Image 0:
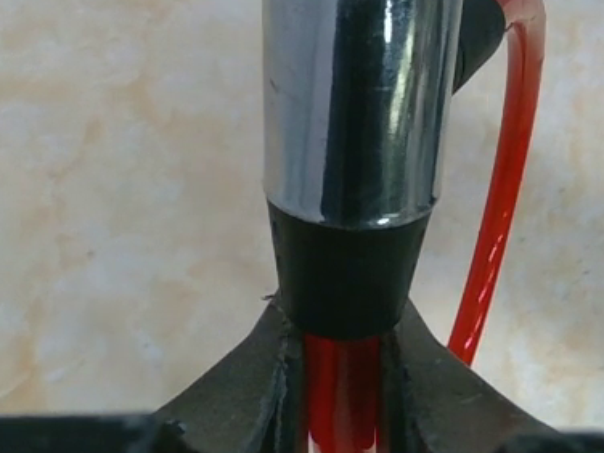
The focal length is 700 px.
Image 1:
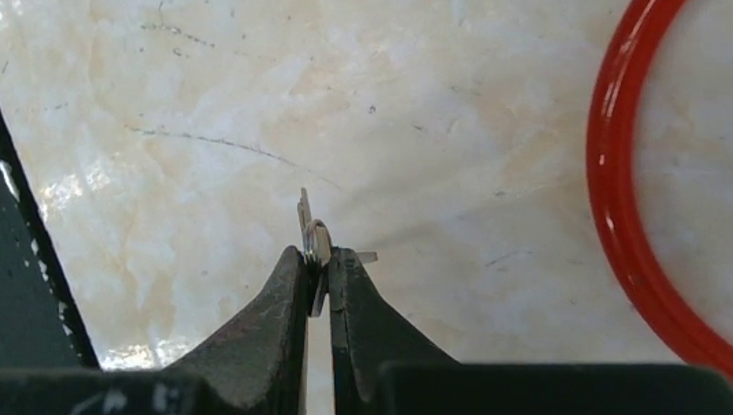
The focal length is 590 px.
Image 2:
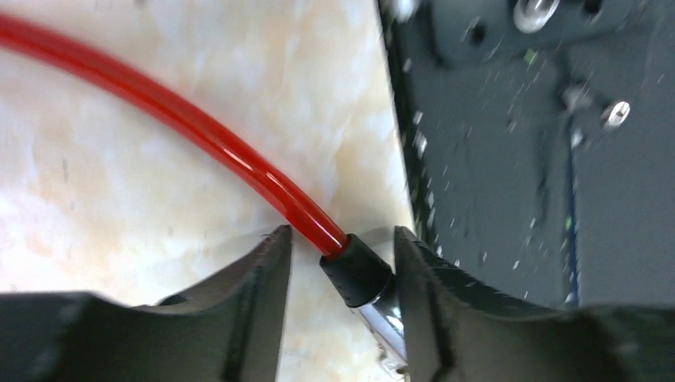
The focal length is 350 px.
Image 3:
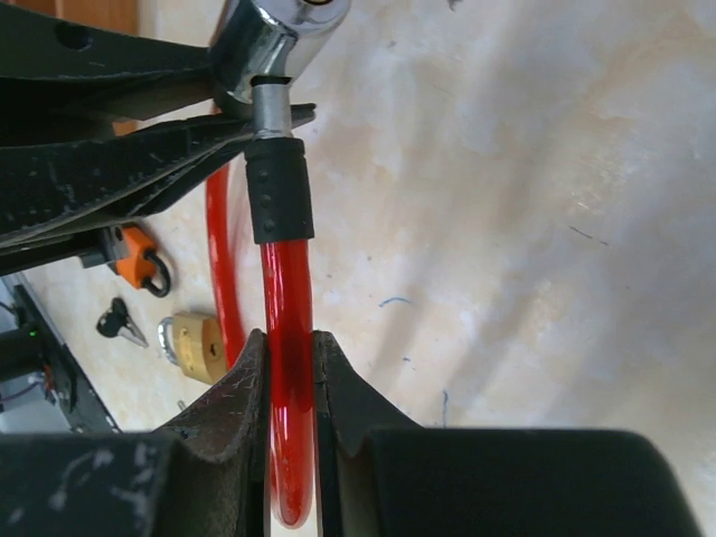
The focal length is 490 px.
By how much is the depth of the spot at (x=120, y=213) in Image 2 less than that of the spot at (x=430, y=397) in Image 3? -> 71 millimetres
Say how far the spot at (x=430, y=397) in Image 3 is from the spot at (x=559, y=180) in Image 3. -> 109 millimetres
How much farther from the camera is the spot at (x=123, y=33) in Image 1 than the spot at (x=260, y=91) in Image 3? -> 104 millimetres
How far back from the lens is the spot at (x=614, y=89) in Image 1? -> 173 millimetres
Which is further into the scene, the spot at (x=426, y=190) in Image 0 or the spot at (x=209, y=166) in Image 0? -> the spot at (x=209, y=166) in Image 0
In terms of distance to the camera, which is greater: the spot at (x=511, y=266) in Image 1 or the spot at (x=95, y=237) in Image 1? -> the spot at (x=95, y=237) in Image 1
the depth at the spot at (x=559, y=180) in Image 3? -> 168 millimetres
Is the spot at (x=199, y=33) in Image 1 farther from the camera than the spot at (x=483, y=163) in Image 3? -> yes
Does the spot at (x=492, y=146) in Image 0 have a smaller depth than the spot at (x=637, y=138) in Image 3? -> no
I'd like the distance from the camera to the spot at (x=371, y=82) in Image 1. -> 199 millimetres
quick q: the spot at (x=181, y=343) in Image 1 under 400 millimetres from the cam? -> yes
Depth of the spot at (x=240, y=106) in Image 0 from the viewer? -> 395 millimetres
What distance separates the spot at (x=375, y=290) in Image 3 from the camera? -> 229 millimetres
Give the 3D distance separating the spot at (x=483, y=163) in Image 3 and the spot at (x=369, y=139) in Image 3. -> 54 millimetres
